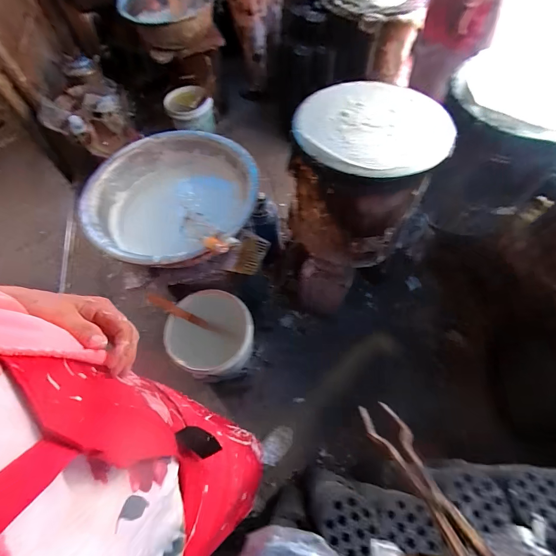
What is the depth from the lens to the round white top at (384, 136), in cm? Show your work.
Edges: (293, 114), (453, 150)
Actual size parallel to the image plane ≈ 40.2 cm
Size in the image = √((453 - 293)² + (150 - 114)²) = 164 px
Focal length ≈ 310 px
Distance = focal length × actual size / size in the image = 310 × 40.2 / 164 = 76.0 cm
